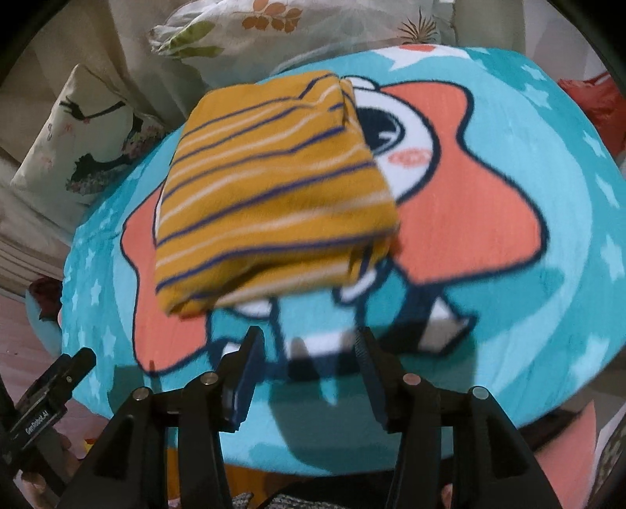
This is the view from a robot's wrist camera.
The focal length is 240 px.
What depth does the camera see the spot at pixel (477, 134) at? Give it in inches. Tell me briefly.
I'd estimate 6 inches.

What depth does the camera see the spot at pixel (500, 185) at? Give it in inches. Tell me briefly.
I'd estimate 6 inches.

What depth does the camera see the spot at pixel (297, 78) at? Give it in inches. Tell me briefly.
I'd estimate 8 inches.

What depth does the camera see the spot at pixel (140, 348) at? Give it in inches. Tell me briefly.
I'd estimate 9 inches.

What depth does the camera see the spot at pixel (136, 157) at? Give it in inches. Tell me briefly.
I'd estimate 14 inches.

